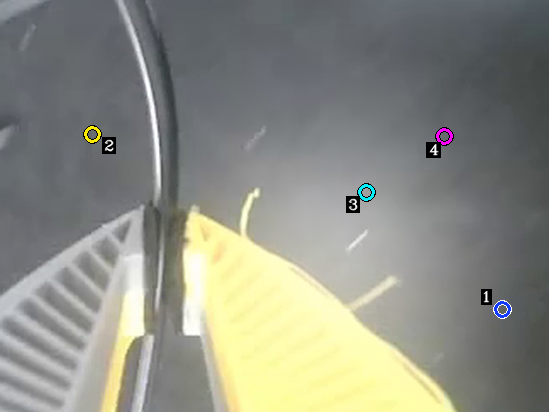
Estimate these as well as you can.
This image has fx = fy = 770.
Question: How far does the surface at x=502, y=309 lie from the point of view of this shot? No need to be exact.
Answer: 22 cm.

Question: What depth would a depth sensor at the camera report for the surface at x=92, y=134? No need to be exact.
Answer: 20 cm.

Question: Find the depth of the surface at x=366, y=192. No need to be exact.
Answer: 21 cm.

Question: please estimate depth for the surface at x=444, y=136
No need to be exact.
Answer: 20 cm.

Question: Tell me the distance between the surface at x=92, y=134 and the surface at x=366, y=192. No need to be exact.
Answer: 8 cm.

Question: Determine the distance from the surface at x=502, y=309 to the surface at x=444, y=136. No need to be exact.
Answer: 5 cm.

